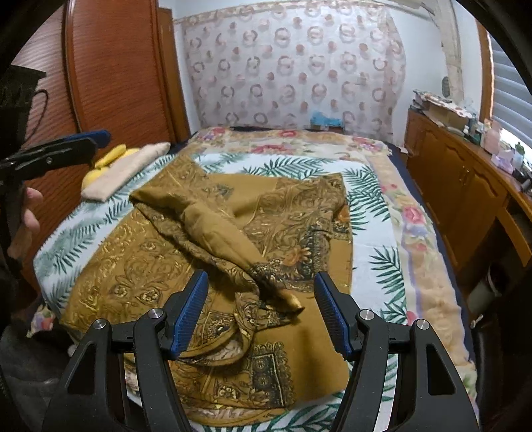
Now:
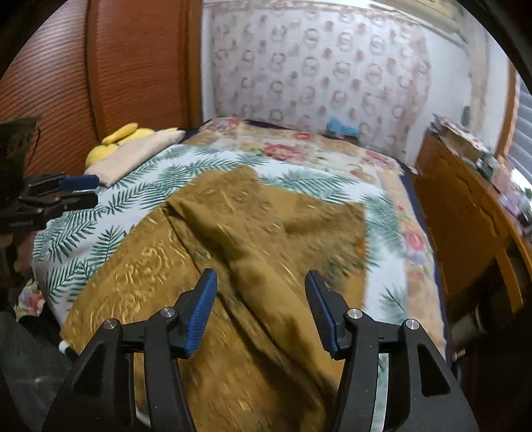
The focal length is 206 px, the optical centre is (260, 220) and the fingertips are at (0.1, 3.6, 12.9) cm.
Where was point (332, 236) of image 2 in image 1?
[312, 205]
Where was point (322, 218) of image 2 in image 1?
[300, 190]
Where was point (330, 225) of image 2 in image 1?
[308, 195]
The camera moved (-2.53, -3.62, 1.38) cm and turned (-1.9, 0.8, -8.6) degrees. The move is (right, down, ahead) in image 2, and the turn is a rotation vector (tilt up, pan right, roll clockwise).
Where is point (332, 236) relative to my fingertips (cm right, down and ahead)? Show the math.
Match in image 1: (312, 205)
Lens distortion: small
With the camera's turn undone = (312, 205) rotated by (1.9, -0.8, 8.6) degrees = (311, 206)
Shift in y = 206 - 236 = -30 px
Pixels from centre = 206 - 220 = -14 px
Depth = (focal length * move down - pixels from centre * move ahead) / shift = (206 * (-3.62) - (-14) * 1.38) / (-30) = (-745.72 - (-19.32)) / (-30) = -726.4 / (-30) = 24.2 cm
Right of the camera: about 9.0 cm
Down from the camera: about 2.0 cm
Offset = (right, down, depth) - fingertips = (9.0, 2.0, 24.2) - (0.1, 3.6, 12.9) = (8.9, -1.6, 11.3) cm
Would closing now pinch that exact spot? no
